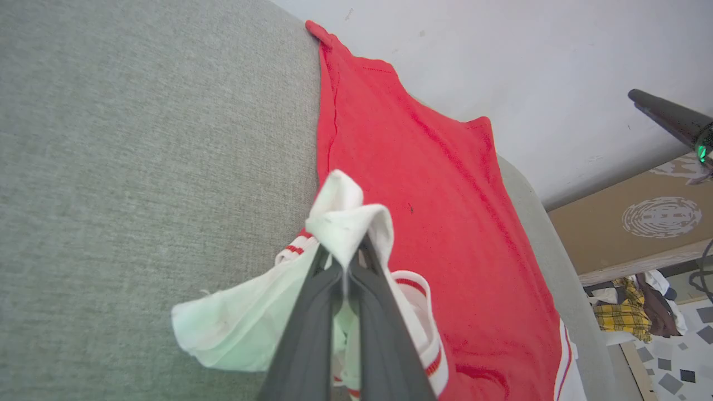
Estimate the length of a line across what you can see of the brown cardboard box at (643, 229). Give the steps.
Physical span ≈ 25.9 cm
Edge pixels: (623, 181), (659, 267)
Span in the image = √((659 − 623)² + (267 − 181)²) = 93 px
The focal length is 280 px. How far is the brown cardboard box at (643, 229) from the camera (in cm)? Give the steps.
Depth = focal length × physical span ÷ span in the image = 280 × 25.9 ÷ 93 = 78.0 cm
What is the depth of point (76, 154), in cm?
11.1
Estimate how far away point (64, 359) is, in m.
0.087
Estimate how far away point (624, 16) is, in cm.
47.3
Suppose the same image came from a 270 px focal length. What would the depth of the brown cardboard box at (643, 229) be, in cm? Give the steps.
Depth = focal length × physical span ÷ span in the image = 270 × 25.9 ÷ 93 = 75.2 cm
